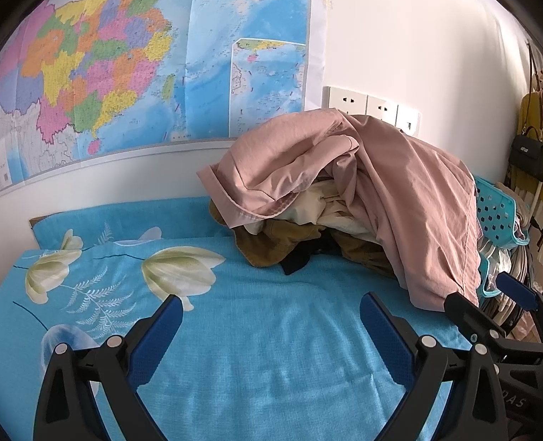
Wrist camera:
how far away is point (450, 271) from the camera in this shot 21.9 cm.
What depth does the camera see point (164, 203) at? 38.7 cm.
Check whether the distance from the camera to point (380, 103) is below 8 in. No.
